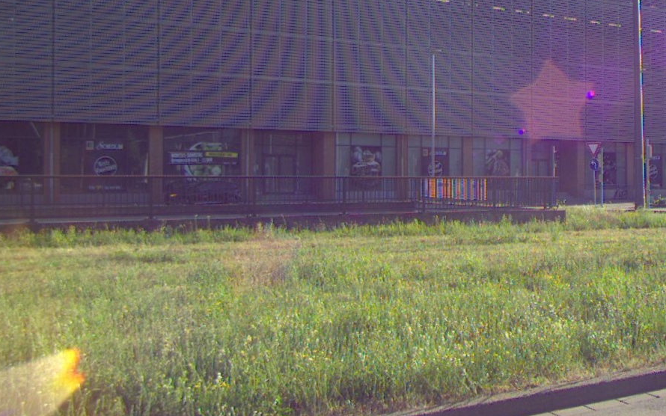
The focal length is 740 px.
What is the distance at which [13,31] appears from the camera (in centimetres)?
4132

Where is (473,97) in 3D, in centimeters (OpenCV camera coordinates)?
(1025, -773, 5261)

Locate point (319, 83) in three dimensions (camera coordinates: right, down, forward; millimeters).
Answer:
(-769, -7713, 47706)

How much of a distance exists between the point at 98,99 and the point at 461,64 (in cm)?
2394

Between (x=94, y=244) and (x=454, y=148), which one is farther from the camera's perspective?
(x=454, y=148)

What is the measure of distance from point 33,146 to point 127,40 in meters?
7.47

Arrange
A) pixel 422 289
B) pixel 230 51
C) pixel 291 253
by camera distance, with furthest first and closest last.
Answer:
pixel 230 51 > pixel 291 253 > pixel 422 289

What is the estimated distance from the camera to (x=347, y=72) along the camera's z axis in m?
48.6

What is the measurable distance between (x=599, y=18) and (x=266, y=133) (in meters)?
35.2

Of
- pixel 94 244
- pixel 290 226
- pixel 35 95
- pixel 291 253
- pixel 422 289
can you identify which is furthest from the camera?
pixel 35 95

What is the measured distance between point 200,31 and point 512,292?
128 ft

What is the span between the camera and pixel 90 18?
4262 centimetres

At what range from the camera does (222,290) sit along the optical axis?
925 centimetres

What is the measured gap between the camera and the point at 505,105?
5305cm

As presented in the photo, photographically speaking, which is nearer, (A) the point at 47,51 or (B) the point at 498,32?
(A) the point at 47,51

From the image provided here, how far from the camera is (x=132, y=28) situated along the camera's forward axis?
143 feet

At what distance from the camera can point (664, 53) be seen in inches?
2356

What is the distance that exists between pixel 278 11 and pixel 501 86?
688 inches

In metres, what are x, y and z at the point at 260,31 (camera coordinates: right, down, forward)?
(-4.38, -10.46, 45.99)

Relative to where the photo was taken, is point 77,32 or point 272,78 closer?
point 77,32

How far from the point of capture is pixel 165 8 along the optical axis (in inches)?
1735

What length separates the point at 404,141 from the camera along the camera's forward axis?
50.9 meters

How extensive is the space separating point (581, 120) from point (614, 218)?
35.4 meters
